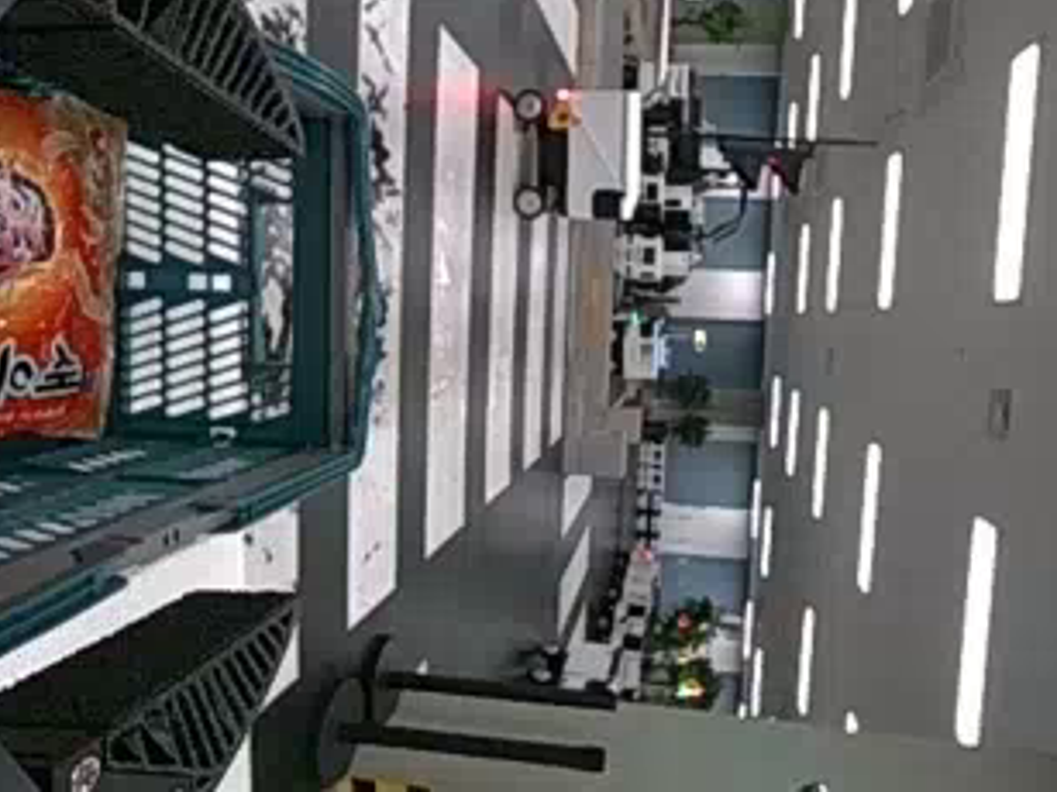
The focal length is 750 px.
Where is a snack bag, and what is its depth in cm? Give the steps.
Location: (36, 146)
Edges: (39, 98), (39, 435)
Apparent span = 435 - 98 = 337 px
Actual span: about 15.1 cm
Distance = focal length * actual span / apparent span = 750 * 15.1 / 337 = 33.6 cm
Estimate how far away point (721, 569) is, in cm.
1427.7
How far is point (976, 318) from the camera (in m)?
4.282
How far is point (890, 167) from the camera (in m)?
6.287
